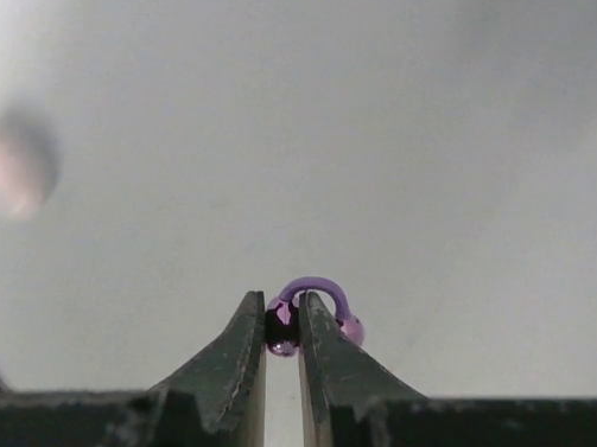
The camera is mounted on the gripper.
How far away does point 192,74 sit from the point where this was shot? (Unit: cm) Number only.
27.2
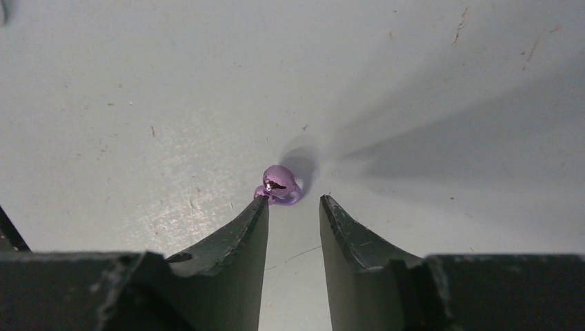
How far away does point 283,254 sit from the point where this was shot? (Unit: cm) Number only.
19.5
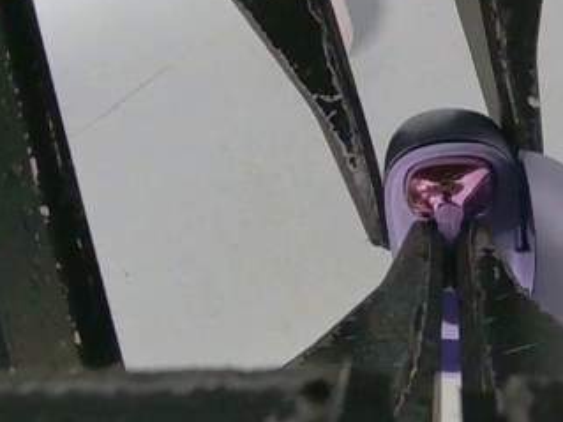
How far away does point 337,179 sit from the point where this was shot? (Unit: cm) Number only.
43.0
